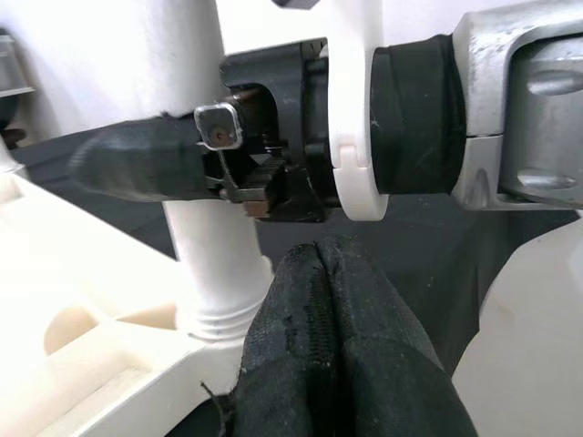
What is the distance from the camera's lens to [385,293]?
0.070 meters

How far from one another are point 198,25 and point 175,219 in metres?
0.080

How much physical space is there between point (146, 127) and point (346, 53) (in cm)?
7.3

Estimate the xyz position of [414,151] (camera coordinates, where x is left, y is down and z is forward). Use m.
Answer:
(-0.034, -0.018, 0.103)

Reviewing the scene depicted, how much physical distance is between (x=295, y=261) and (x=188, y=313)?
13.1 centimetres

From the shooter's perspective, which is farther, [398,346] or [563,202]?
[563,202]

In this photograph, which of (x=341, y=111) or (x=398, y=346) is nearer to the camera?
(x=398, y=346)

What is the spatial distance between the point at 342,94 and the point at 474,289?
12.07 inches

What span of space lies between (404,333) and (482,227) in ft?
1.181

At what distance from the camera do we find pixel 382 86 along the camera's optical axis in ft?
0.332

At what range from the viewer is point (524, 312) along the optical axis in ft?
1.820

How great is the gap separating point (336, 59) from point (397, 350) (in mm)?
77

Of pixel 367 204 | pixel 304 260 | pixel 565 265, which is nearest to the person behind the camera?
pixel 304 260

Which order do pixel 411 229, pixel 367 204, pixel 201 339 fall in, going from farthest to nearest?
pixel 411 229, pixel 201 339, pixel 367 204

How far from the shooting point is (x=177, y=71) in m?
0.127

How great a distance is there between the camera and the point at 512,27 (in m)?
0.086

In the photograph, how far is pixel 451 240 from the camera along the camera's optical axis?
34.5 centimetres

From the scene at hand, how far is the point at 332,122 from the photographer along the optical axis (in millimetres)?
101

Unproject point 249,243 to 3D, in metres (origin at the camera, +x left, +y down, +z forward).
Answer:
(0.022, 0.013, 0.184)

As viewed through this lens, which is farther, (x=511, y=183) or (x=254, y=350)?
(x=511, y=183)

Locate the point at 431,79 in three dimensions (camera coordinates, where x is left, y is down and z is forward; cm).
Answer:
(-3.6, -3.6, 9.8)

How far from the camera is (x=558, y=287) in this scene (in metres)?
0.509

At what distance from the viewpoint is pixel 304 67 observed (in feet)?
0.342
